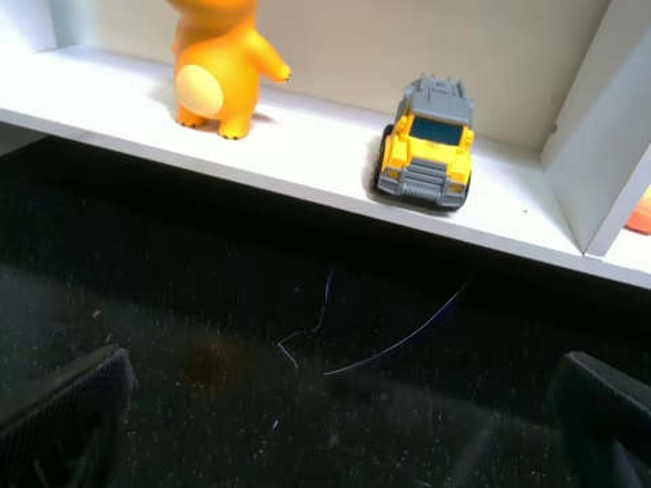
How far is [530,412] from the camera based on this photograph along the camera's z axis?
0.289 metres

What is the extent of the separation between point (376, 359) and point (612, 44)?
0.959 ft

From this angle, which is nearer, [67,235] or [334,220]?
[67,235]

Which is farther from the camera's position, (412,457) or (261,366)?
(261,366)

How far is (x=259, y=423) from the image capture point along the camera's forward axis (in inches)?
9.85

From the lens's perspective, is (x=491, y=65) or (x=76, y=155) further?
(x=76, y=155)

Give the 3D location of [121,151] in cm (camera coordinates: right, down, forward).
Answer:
(-15.2, -6.9, 32.2)

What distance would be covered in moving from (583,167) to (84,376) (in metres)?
0.348

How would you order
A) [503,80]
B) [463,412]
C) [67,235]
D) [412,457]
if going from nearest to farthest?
[412,457], [463,412], [67,235], [503,80]

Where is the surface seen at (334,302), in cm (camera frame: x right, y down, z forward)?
(0.7, 4.6, 34.6)

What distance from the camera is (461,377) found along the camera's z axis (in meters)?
0.304

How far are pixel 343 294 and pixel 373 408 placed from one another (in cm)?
10.5

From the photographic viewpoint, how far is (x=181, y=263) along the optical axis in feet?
1.166

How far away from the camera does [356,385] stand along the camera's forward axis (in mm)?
284

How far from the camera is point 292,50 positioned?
44.8 centimetres

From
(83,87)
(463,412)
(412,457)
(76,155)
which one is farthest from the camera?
(76,155)

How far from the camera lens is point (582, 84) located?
1.218 ft

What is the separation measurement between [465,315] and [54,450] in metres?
0.328

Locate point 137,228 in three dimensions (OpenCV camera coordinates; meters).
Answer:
(-0.166, -0.014, 0.384)

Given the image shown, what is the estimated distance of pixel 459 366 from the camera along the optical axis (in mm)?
312

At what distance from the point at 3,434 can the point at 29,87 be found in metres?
0.406

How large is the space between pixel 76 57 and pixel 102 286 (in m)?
0.287

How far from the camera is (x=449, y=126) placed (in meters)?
0.273
